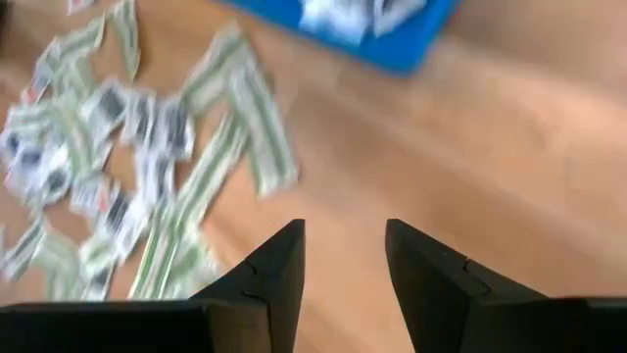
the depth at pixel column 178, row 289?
~23.8 centimeters.

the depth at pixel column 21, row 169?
~35.3 centimeters.

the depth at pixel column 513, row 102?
~15.7 centimeters.

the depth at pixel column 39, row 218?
~33.1 centimeters.

